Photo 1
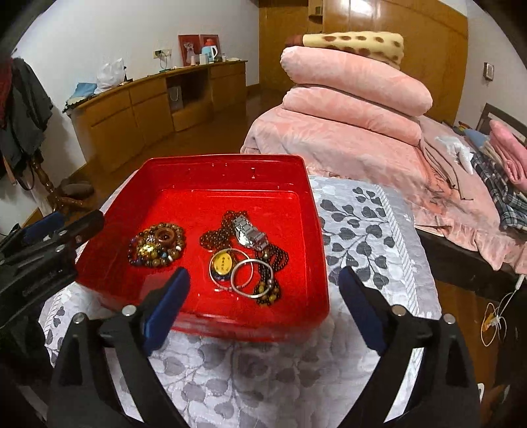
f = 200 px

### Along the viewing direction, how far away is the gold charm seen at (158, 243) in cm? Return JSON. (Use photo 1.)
{"value_cm": 23}

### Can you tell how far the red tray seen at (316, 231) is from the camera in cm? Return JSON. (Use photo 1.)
{"value_cm": 19}

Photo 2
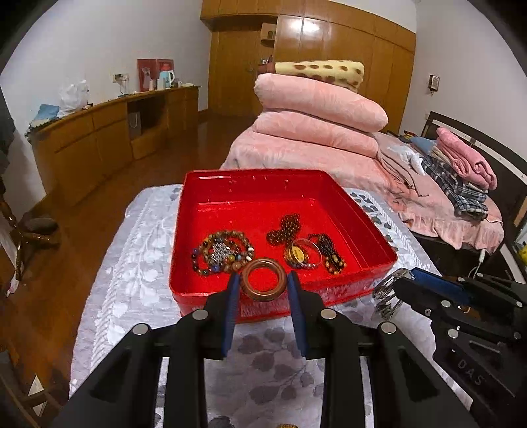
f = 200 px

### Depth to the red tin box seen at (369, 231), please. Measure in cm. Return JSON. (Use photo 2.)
{"value_cm": 26}

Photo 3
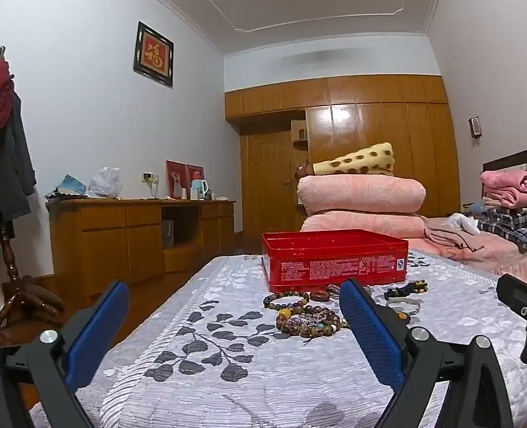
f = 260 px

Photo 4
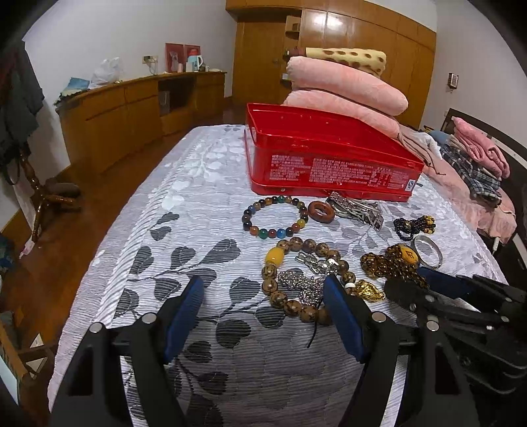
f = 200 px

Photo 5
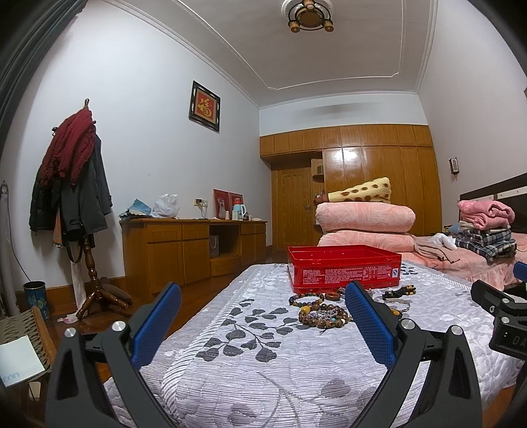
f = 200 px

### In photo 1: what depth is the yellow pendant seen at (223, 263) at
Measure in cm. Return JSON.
{"value_cm": 22}

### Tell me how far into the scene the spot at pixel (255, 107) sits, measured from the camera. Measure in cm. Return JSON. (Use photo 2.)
{"value_cm": 323}

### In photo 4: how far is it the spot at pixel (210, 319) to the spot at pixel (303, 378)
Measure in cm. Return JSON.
{"value_cm": 7}

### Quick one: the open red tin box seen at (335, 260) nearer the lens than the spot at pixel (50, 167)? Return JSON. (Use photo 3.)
{"value": true}

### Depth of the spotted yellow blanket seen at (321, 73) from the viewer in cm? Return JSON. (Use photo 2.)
{"value_cm": 72}

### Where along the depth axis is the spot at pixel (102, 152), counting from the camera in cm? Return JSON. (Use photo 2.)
{"value_cm": 109}

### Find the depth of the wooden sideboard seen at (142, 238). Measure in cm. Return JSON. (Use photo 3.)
{"value_cm": 176}

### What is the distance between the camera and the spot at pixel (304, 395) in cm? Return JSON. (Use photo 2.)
{"value_cm": 14}

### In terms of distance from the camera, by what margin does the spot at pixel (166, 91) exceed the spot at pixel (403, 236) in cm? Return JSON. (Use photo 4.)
{"value_cm": 124}

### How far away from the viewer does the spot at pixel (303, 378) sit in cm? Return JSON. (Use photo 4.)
{"value_cm": 9}

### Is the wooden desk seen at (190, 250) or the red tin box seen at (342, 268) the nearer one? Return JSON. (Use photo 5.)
{"value": "red tin box"}

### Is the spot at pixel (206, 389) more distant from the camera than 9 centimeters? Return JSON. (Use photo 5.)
{"value": true}

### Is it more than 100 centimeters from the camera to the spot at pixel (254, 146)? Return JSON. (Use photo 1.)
{"value": false}

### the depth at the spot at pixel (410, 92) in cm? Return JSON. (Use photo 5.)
{"value_cm": 271}

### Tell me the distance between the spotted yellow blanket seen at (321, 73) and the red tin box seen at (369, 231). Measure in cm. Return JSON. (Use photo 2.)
{"value_cm": 86}

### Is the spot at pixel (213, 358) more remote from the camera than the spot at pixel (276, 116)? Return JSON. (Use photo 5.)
{"value": false}

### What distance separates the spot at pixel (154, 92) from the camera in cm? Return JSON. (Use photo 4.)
{"value_cm": 126}

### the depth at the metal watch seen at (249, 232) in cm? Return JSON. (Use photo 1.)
{"value_cm": 24}

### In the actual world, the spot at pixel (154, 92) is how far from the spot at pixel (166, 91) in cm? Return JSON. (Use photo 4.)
{"value_cm": 22}

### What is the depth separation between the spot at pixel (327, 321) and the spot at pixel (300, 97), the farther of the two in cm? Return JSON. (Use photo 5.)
{"value_cm": 344}

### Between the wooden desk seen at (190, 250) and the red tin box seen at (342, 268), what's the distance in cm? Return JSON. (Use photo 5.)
{"value_cm": 167}

